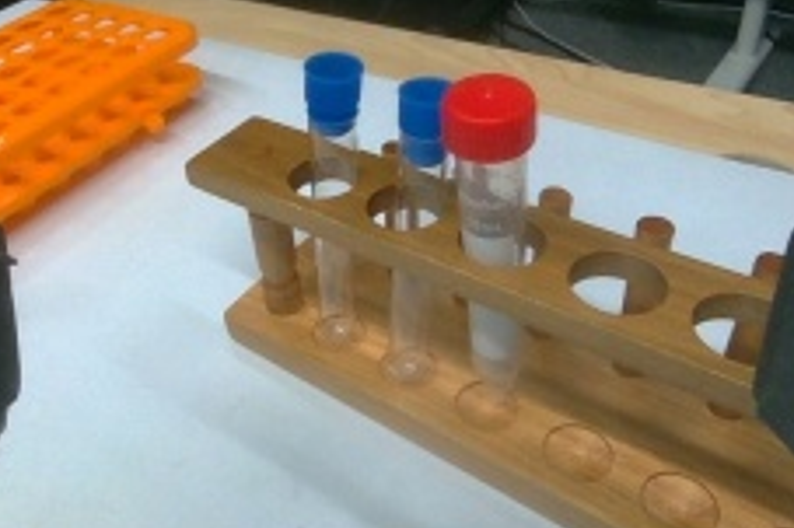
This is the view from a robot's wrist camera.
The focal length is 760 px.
Moving leftward in the image from the ribbed blue plastic cap at [330, 68], is the gripper heading toward or away from the red cap at [491, 106]?
Options: toward | away from
away from
Is pulling the ribbed blue plastic cap at [330, 68] to the right in the photo a way to move it away from the red cap at [491, 106]?
Options: no | yes
no
